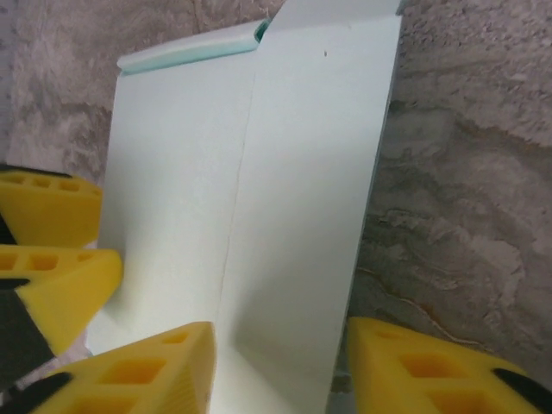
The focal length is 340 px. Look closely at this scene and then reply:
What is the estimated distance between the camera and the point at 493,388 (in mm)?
57

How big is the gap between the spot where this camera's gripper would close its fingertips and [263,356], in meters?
0.008

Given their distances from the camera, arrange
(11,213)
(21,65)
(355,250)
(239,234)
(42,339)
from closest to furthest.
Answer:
(355,250)
(239,234)
(42,339)
(11,213)
(21,65)

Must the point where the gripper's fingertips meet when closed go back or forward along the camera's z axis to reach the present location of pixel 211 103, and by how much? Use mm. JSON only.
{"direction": "forward", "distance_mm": 21}

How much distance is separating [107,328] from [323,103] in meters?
0.143

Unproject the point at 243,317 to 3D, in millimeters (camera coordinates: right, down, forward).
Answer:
(-10, 32, 99)

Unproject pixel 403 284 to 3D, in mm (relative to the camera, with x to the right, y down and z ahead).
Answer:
(40, 24, 106)

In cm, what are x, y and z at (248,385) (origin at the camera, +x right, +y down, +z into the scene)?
(-0.8, 5.1, 9.7)

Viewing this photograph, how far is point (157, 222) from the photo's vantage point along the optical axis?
0.133 metres

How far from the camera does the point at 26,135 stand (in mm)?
462

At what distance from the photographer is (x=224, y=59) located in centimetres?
11.1

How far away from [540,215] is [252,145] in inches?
3.08

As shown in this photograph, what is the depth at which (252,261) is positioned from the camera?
3.83 inches

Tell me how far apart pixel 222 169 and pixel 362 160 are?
4.8 cm

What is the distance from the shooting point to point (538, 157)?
3.34 inches

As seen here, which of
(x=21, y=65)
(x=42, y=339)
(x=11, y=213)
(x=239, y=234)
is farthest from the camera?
(x=21, y=65)

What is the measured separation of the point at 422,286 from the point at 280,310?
0.045 metres

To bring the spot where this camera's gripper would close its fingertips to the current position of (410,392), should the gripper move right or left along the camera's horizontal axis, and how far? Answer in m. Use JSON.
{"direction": "right", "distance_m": 0.022}

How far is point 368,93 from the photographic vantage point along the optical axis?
7.8cm

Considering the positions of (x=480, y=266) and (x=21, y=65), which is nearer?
(x=480, y=266)

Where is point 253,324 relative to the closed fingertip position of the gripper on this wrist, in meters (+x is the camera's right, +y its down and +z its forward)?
(-0.008, -0.002, 0.003)

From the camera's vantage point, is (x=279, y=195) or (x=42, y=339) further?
(x=42, y=339)

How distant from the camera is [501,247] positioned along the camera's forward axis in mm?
89

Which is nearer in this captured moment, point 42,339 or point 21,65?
point 42,339

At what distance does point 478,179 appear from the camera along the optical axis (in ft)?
0.307

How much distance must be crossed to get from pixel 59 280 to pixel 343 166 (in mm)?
109

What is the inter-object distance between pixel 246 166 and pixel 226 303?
4.2 cm
